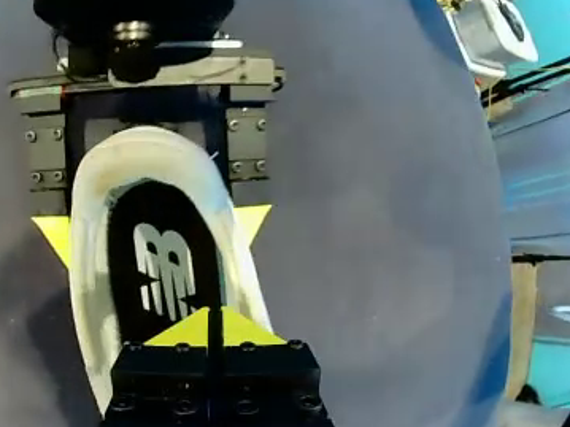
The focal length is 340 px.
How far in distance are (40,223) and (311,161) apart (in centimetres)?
18.1

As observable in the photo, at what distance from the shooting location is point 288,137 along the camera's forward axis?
235mm

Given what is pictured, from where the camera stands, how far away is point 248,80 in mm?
141

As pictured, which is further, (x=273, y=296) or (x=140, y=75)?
(x=273, y=296)

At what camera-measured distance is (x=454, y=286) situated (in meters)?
0.295

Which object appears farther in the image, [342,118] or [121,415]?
[342,118]

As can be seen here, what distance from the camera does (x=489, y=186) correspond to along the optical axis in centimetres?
33.3

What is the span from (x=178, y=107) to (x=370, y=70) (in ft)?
0.570

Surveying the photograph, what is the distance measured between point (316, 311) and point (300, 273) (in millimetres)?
31

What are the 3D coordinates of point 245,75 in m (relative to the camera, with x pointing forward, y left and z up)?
(0.140, 0.016, 0.061)

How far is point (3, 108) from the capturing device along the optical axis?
156 mm

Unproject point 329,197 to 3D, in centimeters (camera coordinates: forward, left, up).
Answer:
(24.4, -3.3, 1.1)

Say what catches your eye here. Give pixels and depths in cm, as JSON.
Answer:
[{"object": "black insole", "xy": [161, 265], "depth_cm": 16.0}]

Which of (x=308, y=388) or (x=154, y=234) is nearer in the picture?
(x=308, y=388)

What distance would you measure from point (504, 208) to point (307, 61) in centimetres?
29.2

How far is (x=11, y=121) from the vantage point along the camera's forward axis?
158mm

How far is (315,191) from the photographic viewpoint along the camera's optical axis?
9.44 inches

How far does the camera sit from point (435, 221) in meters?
0.288
